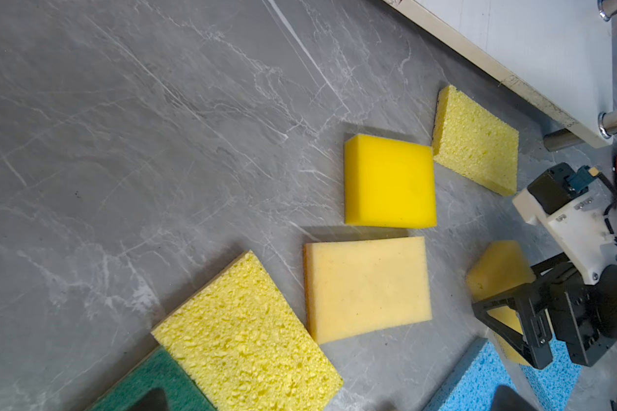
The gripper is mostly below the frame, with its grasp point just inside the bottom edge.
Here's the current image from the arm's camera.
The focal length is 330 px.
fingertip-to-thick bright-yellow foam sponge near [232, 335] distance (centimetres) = 14.0
